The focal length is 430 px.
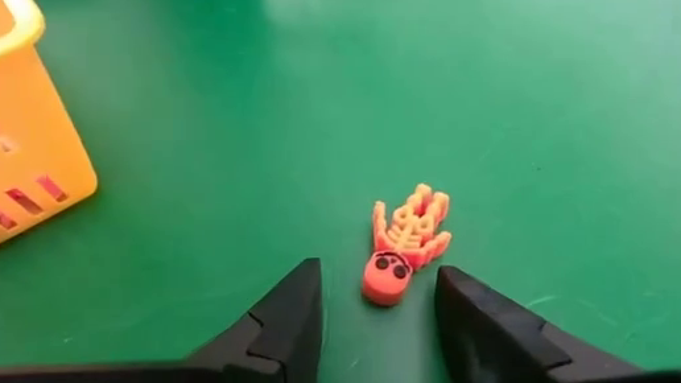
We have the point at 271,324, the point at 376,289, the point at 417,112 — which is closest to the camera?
the point at 271,324

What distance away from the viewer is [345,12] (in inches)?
6.93

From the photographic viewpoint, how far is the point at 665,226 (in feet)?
0.378

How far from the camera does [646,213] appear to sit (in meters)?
0.118

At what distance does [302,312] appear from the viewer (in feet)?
0.251

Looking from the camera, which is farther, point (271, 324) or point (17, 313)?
point (17, 313)

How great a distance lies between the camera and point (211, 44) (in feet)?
0.543

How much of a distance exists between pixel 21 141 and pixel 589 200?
5.78 inches

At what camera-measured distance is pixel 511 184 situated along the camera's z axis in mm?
124

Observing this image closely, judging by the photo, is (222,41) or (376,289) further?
(222,41)

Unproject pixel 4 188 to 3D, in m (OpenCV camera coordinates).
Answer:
(-0.082, -0.001, 0.103)

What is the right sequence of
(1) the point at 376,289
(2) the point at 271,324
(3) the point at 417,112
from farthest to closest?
(3) the point at 417,112 > (1) the point at 376,289 > (2) the point at 271,324

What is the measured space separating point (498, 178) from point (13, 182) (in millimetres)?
128

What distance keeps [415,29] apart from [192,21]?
3.52 inches

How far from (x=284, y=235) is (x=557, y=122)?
9.5 cm

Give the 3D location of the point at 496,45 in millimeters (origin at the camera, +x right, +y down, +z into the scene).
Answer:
(59, -55, 162)

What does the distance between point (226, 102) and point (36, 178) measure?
6.1 cm

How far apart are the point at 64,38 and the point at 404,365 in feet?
0.573

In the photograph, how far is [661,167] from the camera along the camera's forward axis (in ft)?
0.418

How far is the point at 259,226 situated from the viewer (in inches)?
4.62

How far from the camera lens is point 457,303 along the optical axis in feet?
0.289

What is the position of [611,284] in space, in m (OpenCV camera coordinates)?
(0.069, 0.024, 0.106)

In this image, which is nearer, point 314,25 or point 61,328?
point 61,328
